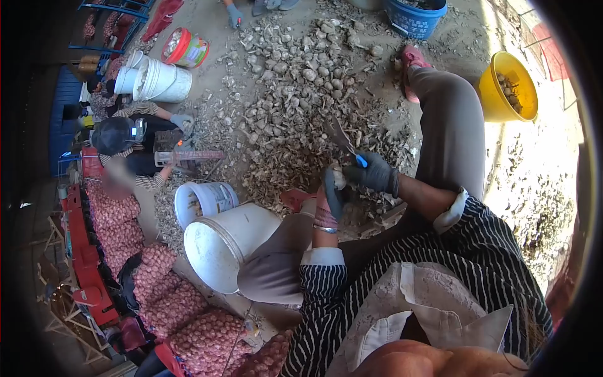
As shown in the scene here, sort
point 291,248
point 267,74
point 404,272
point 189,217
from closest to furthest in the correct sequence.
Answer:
1. point 404,272
2. point 291,248
3. point 267,74
4. point 189,217

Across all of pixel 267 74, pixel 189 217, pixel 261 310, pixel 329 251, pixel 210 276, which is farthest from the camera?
pixel 261 310

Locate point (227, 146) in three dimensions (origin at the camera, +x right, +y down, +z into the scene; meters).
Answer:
(-0.369, -0.211, 0.948)

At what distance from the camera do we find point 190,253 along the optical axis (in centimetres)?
68.1

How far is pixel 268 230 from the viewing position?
78.7 cm

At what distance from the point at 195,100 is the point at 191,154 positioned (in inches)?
19.43

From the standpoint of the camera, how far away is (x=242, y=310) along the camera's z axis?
1134mm

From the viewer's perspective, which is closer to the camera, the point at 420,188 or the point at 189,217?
the point at 420,188

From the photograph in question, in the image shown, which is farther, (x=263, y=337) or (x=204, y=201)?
(x=263, y=337)

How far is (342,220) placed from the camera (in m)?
0.772

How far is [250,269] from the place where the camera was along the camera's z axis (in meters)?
0.501

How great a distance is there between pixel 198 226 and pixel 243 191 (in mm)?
319

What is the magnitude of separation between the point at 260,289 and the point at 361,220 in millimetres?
484

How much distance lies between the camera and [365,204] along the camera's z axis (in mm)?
722

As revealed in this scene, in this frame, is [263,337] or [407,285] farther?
[263,337]

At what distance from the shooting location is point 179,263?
143.4cm

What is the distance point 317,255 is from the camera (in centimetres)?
42.2

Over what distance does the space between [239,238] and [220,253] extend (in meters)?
0.315

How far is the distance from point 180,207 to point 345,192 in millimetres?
791

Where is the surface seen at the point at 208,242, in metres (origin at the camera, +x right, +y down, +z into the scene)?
(-0.400, 0.248, 0.771)

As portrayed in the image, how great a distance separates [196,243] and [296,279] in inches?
19.83

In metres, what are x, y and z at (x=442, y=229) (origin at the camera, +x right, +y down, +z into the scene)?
(0.281, 0.083, 0.290)

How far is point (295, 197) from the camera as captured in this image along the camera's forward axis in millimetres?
755
